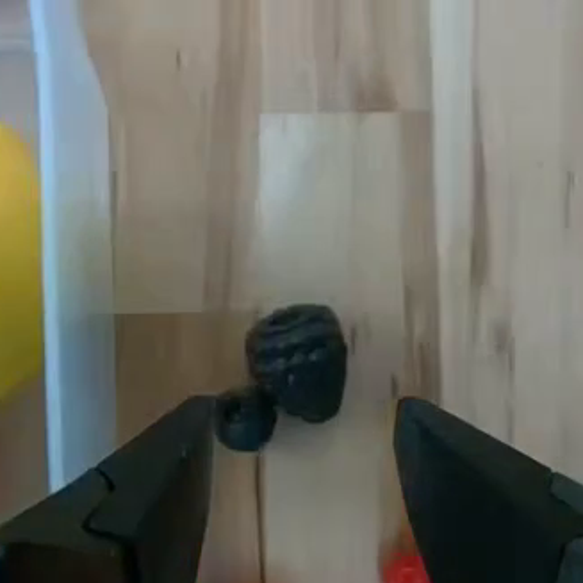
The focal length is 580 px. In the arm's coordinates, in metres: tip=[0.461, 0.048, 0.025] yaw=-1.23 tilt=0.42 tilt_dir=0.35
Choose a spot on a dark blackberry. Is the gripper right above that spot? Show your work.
Dark blackberry: at (296, 359)
Spot straight below the gripper: (310, 420)
Offset right in the image ≈ -0.003 m
Offset up in the image ≈ 0.013 m
Image right, in the arm's axes = (cos(yaw), sin(yaw)) = (cos(-1.23), sin(-1.23)) = (0.334, -0.942)
Image up, in the arm's axes = (-sin(yaw), cos(yaw)) = (0.942, 0.334)
Move = offset right × image right + offset up × image up = -0.003 × (0.334, -0.942) + 0.013 × (0.942, 0.334) = (0.011, 0.007) m
Goal = tip + move = (0.461, 0.048) + (0.011, 0.007) = (0.472, 0.055) m
Length of the move = √(0.011² + 0.007²) = 0.013 m
Lined up (within 0.02 m)? 0.013 < 0.02, so yes
